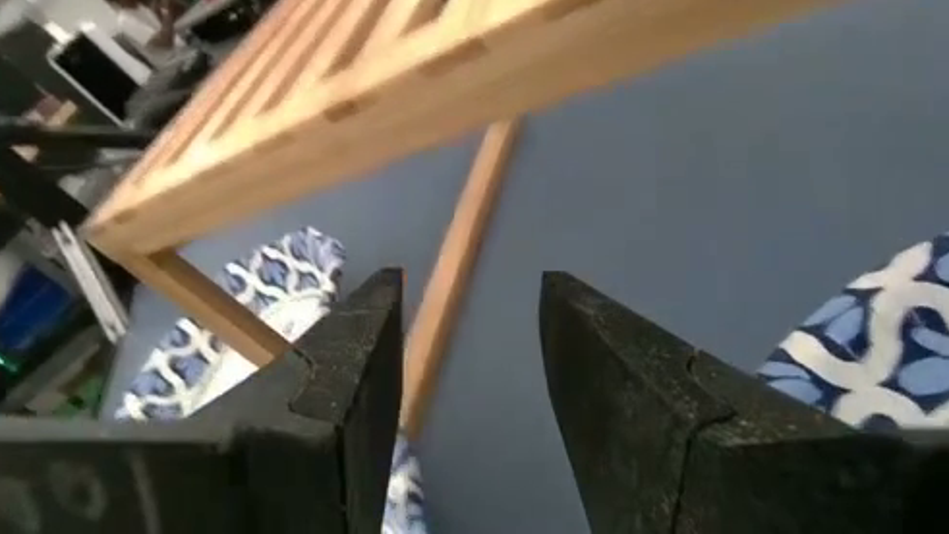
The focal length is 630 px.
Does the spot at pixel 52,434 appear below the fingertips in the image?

Yes.

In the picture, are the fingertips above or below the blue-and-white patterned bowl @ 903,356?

The fingertips appear above the blue-and-white patterned bowl @ 903,356 in the picture.

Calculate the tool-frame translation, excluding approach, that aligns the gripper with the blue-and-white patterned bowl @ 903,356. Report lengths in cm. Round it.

The gripper should go 12 cm right and 4 cm down.

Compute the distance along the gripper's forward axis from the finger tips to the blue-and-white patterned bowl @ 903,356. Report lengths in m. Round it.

Looks like 0.04 m.

